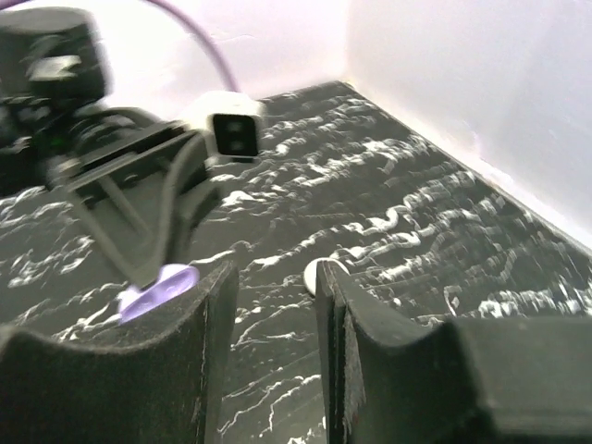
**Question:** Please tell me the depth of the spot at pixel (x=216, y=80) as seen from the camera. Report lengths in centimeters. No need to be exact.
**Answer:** 69

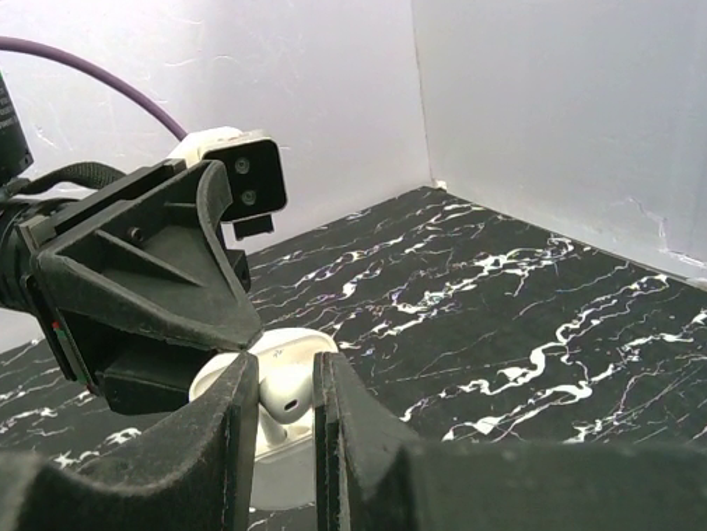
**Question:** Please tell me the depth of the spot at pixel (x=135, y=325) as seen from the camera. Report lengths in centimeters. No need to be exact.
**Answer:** 18

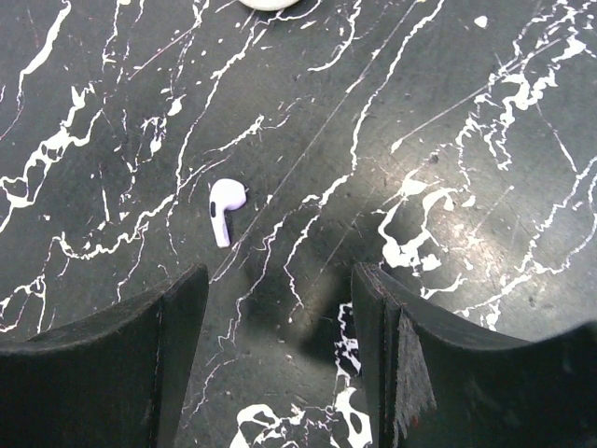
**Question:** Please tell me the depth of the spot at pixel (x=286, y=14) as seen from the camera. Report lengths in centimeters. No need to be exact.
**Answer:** 17

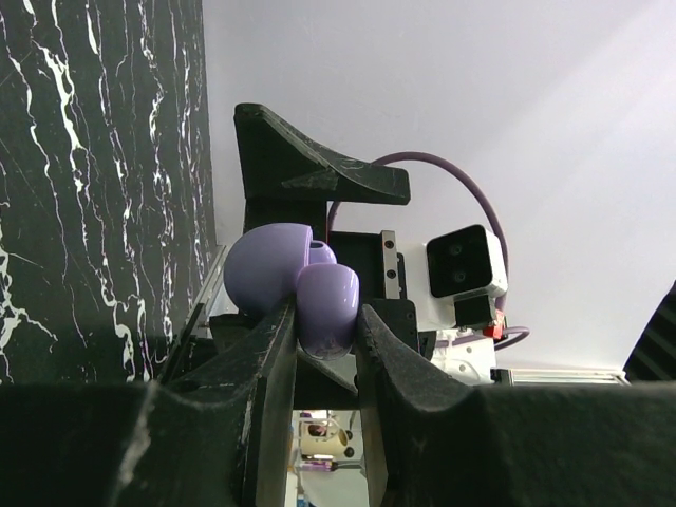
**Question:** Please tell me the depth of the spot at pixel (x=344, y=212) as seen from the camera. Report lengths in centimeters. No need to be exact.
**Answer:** 77

